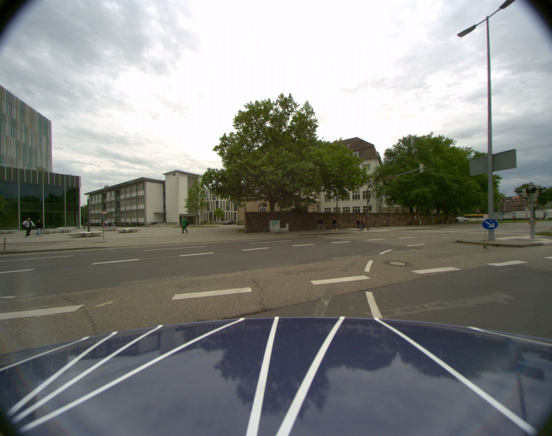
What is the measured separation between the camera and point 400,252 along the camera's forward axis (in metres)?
8.31

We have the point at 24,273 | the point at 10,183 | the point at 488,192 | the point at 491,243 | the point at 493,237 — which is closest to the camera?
the point at 24,273

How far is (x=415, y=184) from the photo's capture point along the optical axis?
32.4 m

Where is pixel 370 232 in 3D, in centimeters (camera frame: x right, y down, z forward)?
(1020, 129, 2111)

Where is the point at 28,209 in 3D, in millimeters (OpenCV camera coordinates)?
(-40916, -1732, 31882)

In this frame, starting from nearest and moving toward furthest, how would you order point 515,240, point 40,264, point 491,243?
point 40,264 → point 491,243 → point 515,240

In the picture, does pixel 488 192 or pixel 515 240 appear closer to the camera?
pixel 515 240

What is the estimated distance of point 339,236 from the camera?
53.0ft

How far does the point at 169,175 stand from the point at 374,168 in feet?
156

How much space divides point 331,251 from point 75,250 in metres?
15.2

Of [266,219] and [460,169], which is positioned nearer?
[266,219]

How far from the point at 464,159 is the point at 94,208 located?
102910 mm

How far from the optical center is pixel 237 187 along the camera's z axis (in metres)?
24.7

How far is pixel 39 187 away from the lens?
32.9 meters

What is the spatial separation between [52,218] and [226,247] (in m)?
42.5

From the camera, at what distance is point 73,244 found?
14.0 meters

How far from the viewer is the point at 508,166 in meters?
9.89

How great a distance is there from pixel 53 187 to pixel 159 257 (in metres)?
43.1

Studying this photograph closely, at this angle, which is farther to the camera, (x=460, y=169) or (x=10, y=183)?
(x=460, y=169)

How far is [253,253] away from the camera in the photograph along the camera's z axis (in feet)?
30.6

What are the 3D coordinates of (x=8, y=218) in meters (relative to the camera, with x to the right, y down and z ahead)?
(-42.03, -0.26, 30.35)

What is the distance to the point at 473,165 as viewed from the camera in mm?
11179

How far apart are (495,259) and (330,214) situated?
1955 cm
